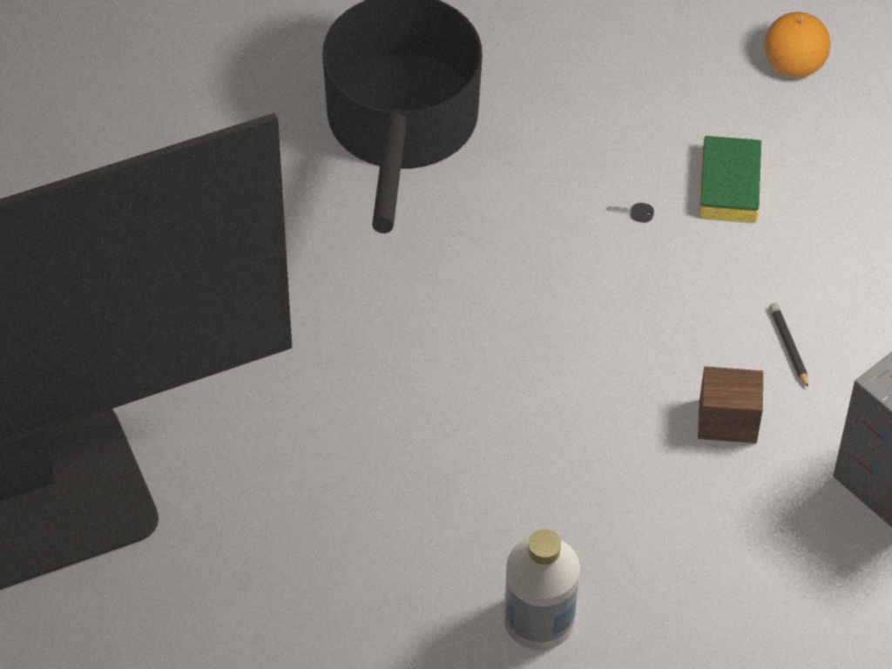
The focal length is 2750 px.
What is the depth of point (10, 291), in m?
2.420
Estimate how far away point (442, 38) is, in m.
3.000
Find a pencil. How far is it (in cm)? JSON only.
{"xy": [788, 342], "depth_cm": 280.2}
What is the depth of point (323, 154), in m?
2.955
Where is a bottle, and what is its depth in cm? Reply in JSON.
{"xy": [541, 591], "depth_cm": 252.2}
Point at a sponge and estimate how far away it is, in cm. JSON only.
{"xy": [730, 179], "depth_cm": 290.6}
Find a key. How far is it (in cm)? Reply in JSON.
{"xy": [637, 212], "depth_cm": 290.9}
